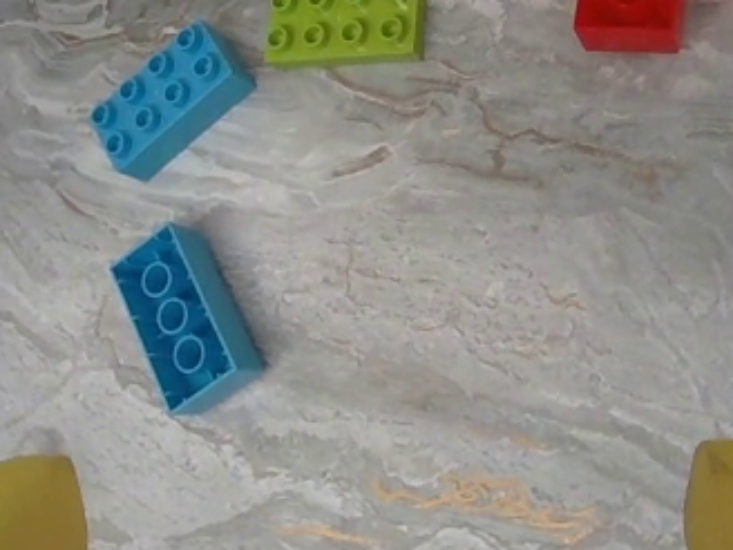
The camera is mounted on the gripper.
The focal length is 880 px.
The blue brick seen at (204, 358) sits 0.31 m from the camera.
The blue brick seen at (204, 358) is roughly 0.04 m across.
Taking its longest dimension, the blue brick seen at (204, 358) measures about 0.07 m.
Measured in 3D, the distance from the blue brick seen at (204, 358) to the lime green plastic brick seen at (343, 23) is 0.13 m.
